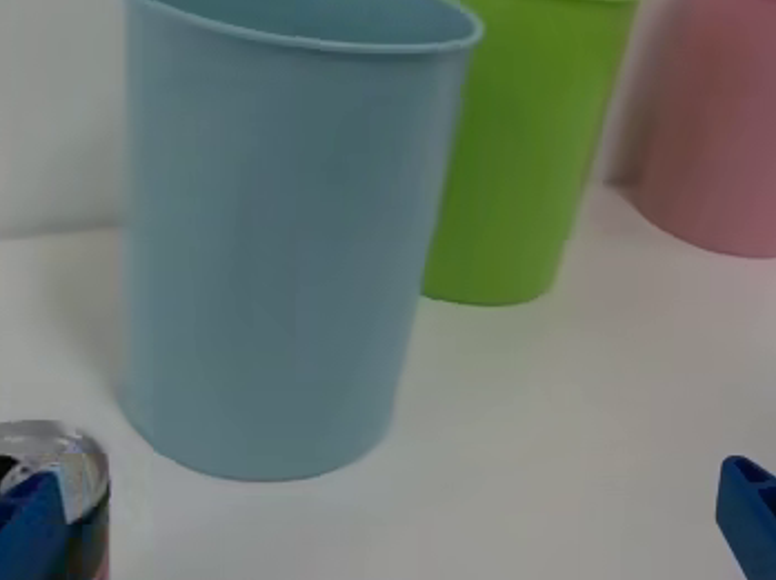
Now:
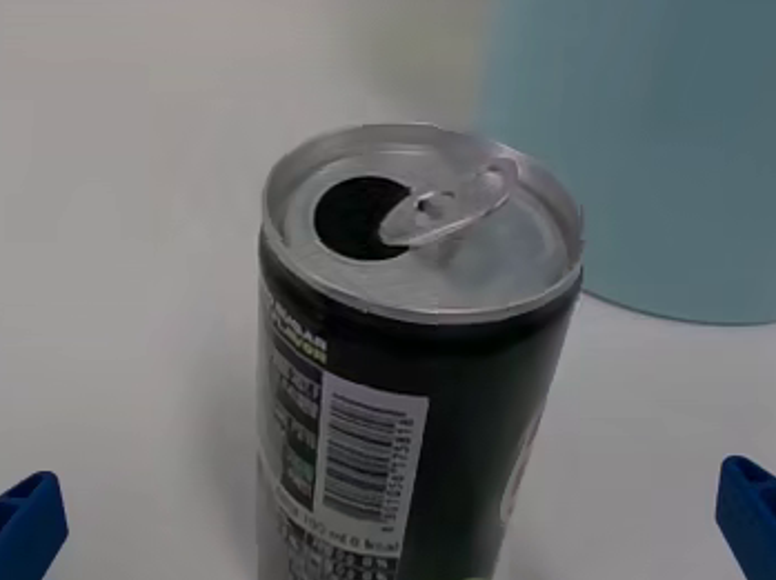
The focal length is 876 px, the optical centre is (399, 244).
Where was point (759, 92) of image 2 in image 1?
[271, 341]
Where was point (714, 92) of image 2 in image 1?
[245, 343]
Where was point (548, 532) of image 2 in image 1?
out of view
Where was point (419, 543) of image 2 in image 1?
out of view
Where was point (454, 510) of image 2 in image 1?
out of view
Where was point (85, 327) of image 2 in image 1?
out of view
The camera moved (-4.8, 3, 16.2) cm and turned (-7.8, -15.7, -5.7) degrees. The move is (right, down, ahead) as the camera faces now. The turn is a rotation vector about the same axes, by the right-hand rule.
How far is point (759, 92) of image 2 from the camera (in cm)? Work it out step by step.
Match in image 1: (271, 341)
Lens distortion: small
Corrected for the turn = (271, 341) rotated by (7.8, 15.7, 5.7) degrees = (510, 220)
Disparity in x = 510 − 759 = -249 px
Pixels from centre = 510 − 399 = 111 px
Depth = (focal length × move right − pixels from centre × move ahead) / disparity = (876 × (-4.8) − 111 × 16.2) / (-249) = (-4204.8 − 1798.2) / (-249) = -6003 / (-249) = 24.1 cm
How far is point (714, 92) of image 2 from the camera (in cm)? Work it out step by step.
Match in image 1: (245, 343)
Lens distortion: small
Corrected for the turn = (245, 343) rotated by (7.8, 15.7, 5.7) degrees = (484, 219)
Disparity in x = 484 − 714 = -230 px
Pixels from centre = 484 − 399 = 85 px
Depth = (focal length × move right − pixels from centre × move ahead) / disparity = (876 × (-4.8) − 85 × 16.2) / (-230) = (-4204.8 − 1377) / (-230) = -5581.8 / (-230) = 24.3 cm
